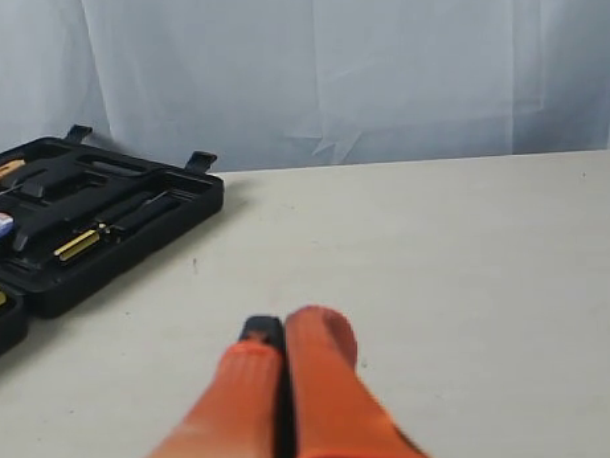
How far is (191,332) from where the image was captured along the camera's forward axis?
0.456 m

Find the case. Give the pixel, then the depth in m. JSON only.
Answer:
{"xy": [151, 236], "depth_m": 0.543}

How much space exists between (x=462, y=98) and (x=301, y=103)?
0.174 m

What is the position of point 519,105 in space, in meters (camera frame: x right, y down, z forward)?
(0.229, -0.133, 0.699)

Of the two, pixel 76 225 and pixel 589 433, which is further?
pixel 76 225

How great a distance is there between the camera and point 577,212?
1.868 feet

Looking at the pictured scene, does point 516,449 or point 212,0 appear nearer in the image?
point 516,449

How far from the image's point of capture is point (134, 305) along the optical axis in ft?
1.601

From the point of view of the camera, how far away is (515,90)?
69.1cm

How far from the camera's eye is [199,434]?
0.258ft

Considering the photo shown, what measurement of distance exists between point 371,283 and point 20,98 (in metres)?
0.475

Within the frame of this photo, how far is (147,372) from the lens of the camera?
1.389 ft

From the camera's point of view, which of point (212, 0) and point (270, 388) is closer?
point (270, 388)

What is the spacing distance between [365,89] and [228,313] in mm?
332

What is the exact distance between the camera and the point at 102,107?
2.387 ft

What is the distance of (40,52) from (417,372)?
537mm

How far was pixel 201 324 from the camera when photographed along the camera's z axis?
462 mm

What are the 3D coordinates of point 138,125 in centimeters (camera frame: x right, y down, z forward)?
(-19.1, -11.9, 73.6)
